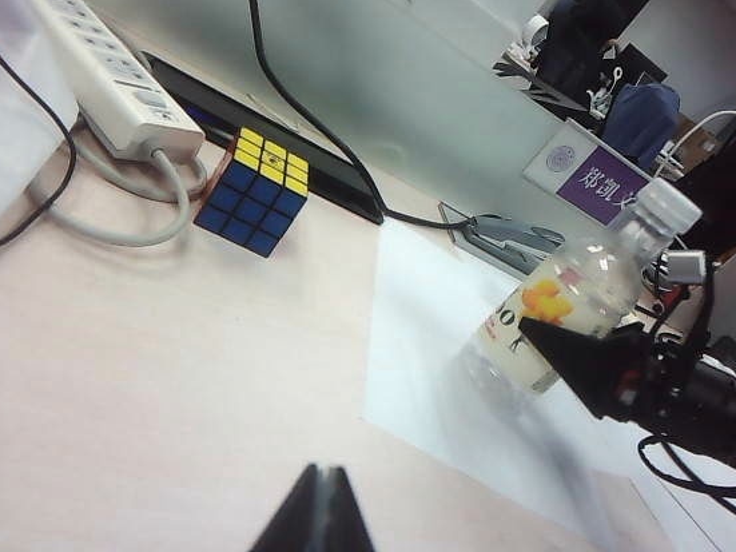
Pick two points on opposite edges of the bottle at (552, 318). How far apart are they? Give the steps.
Real size ≈ 20.9 cm
Edge pixels: (479, 386), (684, 197)
Size in the image = √((684 − 479)² + (386 − 197)²) = 279 px
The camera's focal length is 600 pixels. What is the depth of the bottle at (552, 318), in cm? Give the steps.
Depth = focal length × real size ÷ size in the image = 600 × 20.9 ÷ 279 = 44.9 cm
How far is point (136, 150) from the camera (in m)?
0.402
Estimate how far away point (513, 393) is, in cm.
50.1
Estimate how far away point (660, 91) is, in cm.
341.5
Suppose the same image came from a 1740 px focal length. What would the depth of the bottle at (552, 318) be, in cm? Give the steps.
Depth = focal length × real size ÷ size in the image = 1740 × 20.9 ÷ 279 = 130.3 cm
